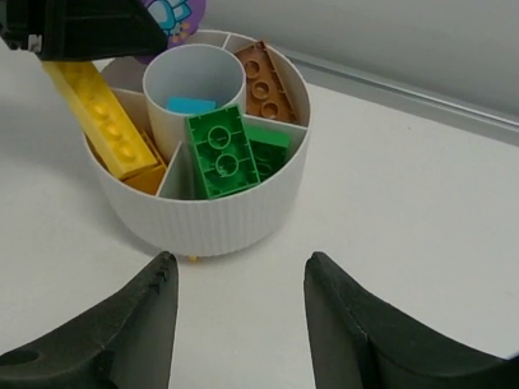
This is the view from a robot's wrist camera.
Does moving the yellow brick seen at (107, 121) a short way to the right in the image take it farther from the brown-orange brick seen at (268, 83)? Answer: no
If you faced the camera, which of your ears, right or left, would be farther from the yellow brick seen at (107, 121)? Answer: left
